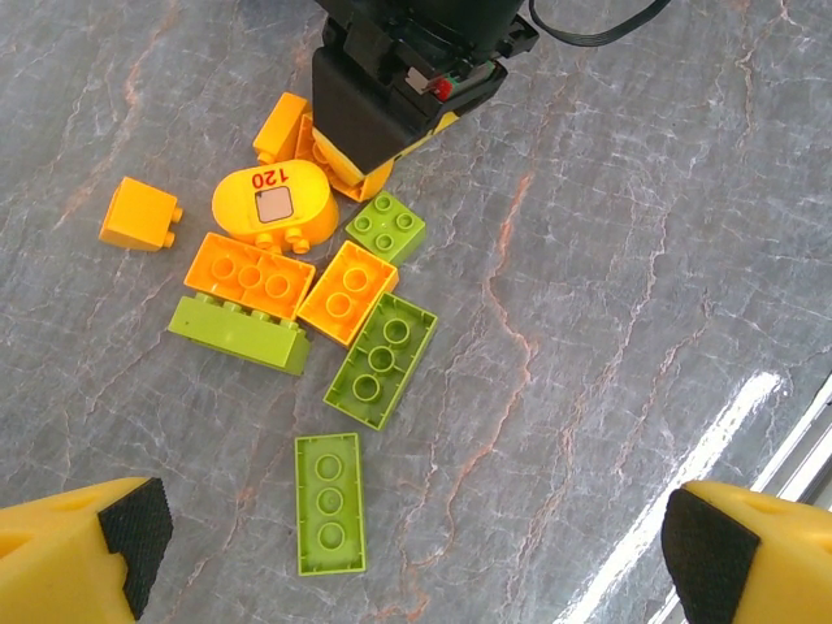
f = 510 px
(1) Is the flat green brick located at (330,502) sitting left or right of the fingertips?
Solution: It's left for the flat green brick located at (330,502).
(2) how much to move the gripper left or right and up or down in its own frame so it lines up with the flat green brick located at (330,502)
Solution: The in-plane displacement from the gripper axis to the flat green brick located at (330,502) amounts to 0.042 m left and 0.120 m down.
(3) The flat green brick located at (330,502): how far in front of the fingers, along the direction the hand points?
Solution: It's 0.115 m.
